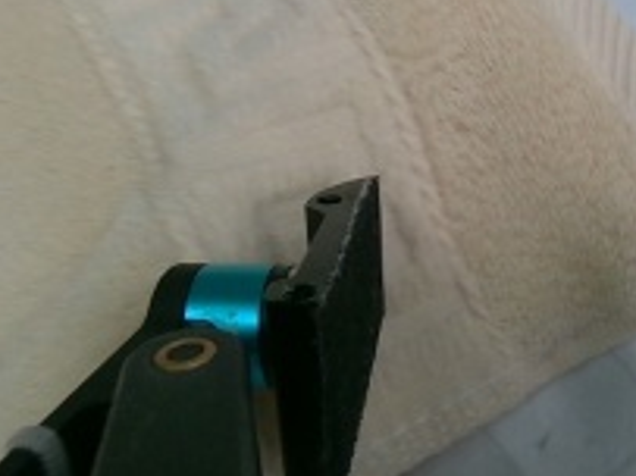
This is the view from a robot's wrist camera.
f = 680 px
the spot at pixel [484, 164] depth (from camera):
10.5 cm.
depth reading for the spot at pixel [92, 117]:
14.3 cm.
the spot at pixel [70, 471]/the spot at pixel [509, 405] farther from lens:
The spot at pixel [509, 405].
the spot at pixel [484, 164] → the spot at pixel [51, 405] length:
7.3 cm.
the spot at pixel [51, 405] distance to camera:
10.7 cm.
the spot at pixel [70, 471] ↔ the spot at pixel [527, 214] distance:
6.6 cm.
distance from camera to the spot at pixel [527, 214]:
9.9 cm.
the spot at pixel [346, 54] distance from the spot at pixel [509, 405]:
6.6 cm.
